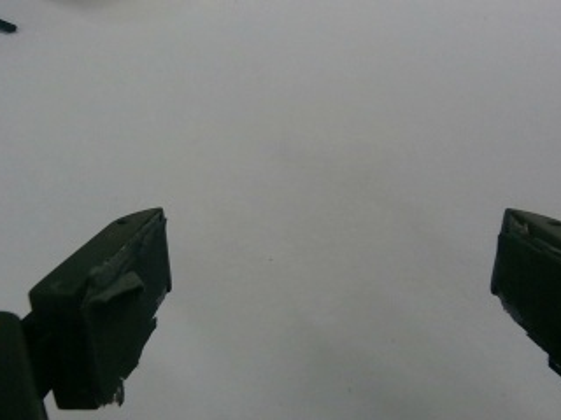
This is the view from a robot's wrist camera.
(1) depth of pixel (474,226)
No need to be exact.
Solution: around 18 cm
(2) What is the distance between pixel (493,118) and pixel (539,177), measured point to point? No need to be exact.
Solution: around 5 cm
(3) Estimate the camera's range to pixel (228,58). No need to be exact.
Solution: around 27 cm
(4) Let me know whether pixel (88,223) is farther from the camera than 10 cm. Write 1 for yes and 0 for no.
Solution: 1
